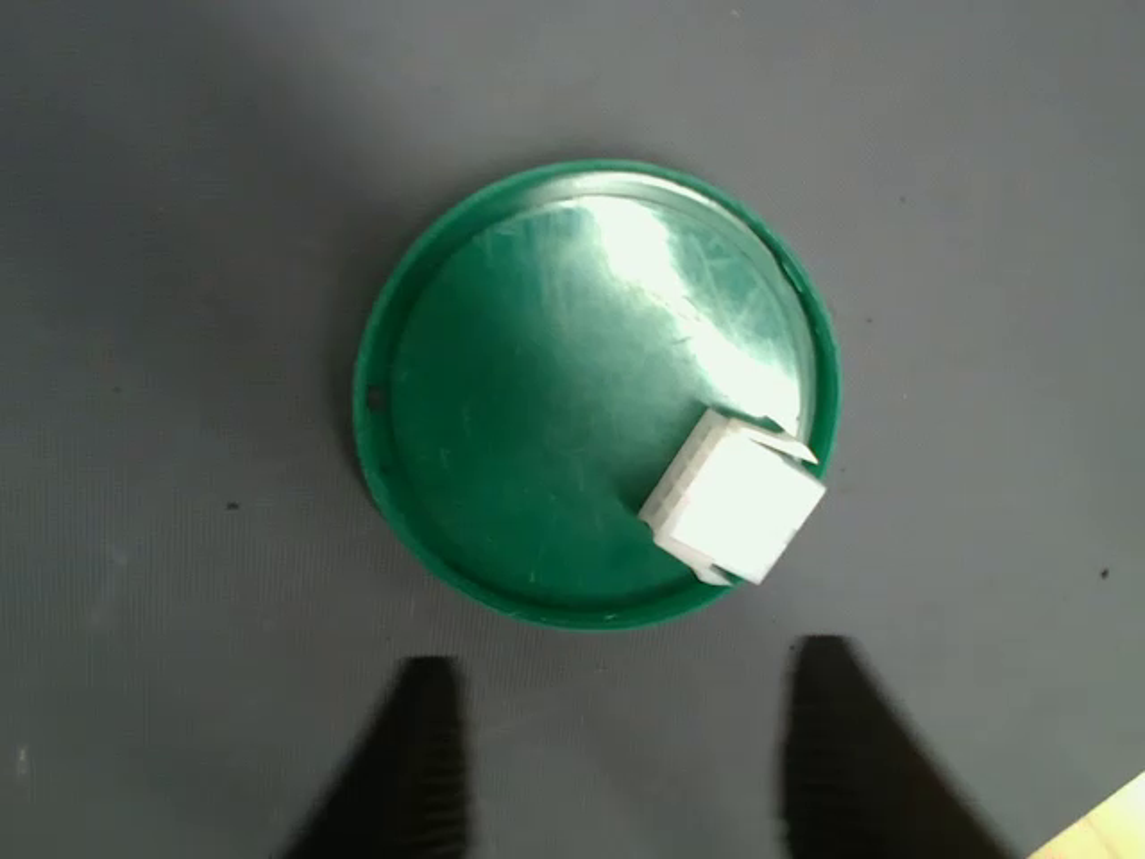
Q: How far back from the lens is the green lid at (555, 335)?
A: Its depth is about 19.6 cm.
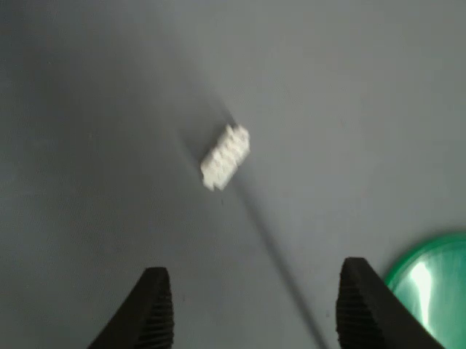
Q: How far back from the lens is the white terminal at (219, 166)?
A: Its depth is about 20.4 cm.
